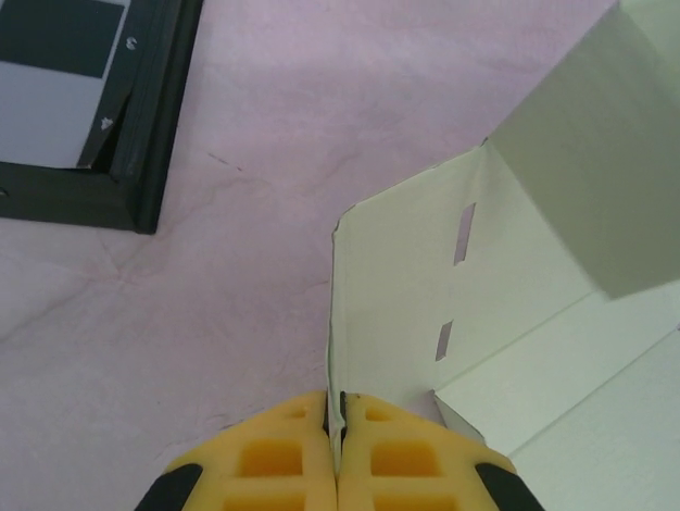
Where along the depth axis is the point at [45, 256], counting from the camera? -> 160 mm.
Depth estimate for the point at [564, 154], please. -> 88 mm.
the point at [493, 172] or the point at [628, 424] nearer to camera -> The point at [493, 172].
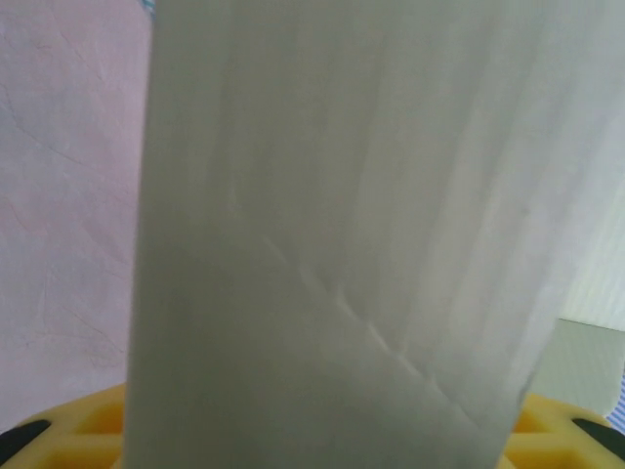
Where along the depth axis is the point at [497, 32], counting from the camera? -> 44 mm.
Depth estimate for the point at [25, 410], please. -> 182 mm.
the point at [88, 314] or the point at [253, 306] nearer to camera -> The point at [253, 306].
